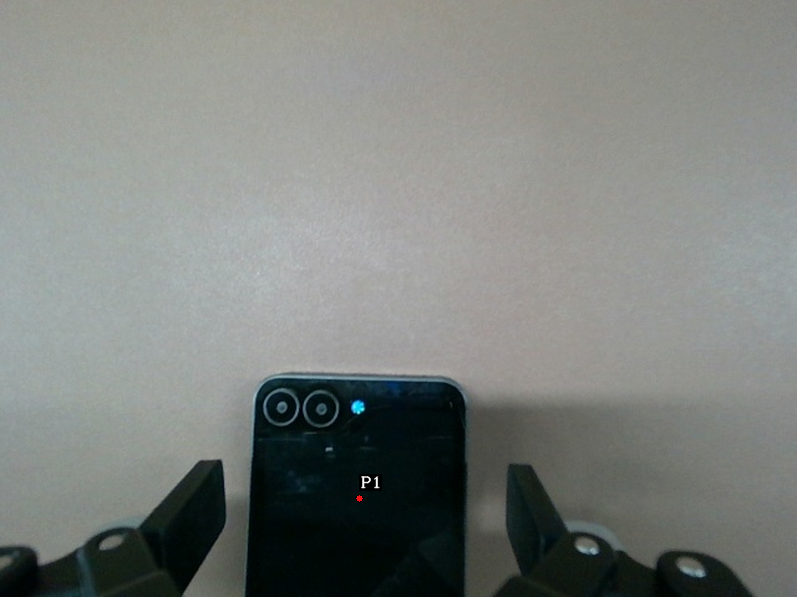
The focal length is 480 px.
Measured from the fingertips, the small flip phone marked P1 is 8 millimeters away.
